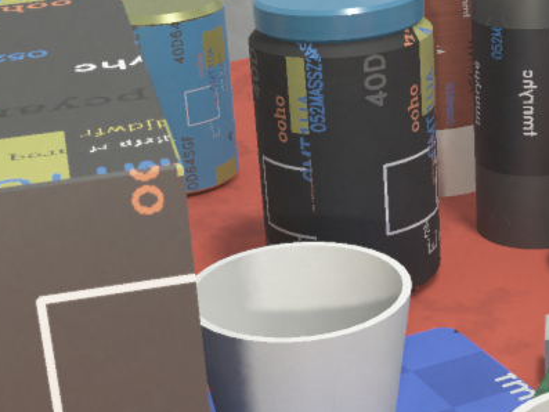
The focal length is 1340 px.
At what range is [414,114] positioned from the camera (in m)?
0.61

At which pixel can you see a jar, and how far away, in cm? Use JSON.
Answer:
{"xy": [347, 115], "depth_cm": 59.5}

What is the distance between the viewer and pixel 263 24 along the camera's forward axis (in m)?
0.60

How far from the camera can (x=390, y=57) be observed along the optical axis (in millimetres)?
590

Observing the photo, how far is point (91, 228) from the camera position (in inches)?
11.27

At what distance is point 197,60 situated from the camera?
75.7 cm

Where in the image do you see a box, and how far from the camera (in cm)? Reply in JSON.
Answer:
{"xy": [67, 257], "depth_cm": 28.8}

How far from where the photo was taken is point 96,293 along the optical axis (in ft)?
0.96

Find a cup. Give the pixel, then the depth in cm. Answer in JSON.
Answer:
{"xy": [307, 389], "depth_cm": 44.9}

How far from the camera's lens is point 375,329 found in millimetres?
448
